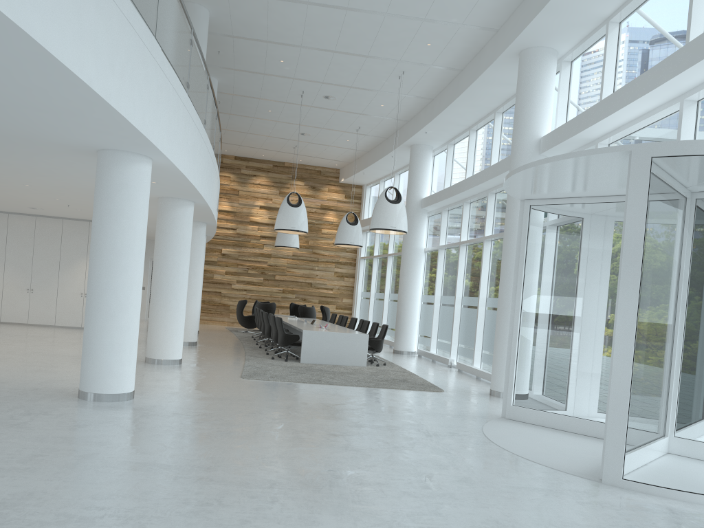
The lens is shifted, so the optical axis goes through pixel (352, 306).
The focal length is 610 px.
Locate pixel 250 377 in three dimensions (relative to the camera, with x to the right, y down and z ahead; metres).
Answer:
(-1.77, 1.23, 10.62)

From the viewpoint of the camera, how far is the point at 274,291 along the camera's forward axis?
24423mm

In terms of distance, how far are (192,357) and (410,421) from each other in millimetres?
6349

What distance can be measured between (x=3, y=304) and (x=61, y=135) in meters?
11.9

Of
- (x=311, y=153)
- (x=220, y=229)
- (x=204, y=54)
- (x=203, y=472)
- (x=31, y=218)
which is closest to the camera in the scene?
(x=203, y=472)

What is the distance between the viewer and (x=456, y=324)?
15.7 meters

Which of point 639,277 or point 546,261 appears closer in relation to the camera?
point 639,277

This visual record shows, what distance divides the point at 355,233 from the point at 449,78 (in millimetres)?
5751

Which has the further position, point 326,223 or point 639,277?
point 326,223

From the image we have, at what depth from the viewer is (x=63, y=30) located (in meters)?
4.51

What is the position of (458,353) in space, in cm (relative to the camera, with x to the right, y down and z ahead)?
(273, 120, 1558)

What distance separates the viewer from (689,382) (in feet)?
17.7

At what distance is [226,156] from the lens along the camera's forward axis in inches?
940

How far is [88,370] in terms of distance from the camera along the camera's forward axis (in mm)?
7522

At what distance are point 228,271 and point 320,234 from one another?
3973 mm

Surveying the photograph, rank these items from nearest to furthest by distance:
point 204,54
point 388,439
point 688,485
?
1. point 688,485
2. point 388,439
3. point 204,54

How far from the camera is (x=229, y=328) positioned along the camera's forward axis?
2235 centimetres

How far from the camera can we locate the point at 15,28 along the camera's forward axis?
3961 mm

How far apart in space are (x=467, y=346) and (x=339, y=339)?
137 inches

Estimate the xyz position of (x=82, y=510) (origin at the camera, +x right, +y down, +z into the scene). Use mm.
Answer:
(-1768, 1341, 4004)

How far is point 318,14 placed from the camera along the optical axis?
1125cm

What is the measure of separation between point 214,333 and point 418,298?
6.86 metres

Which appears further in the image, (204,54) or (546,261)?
(204,54)
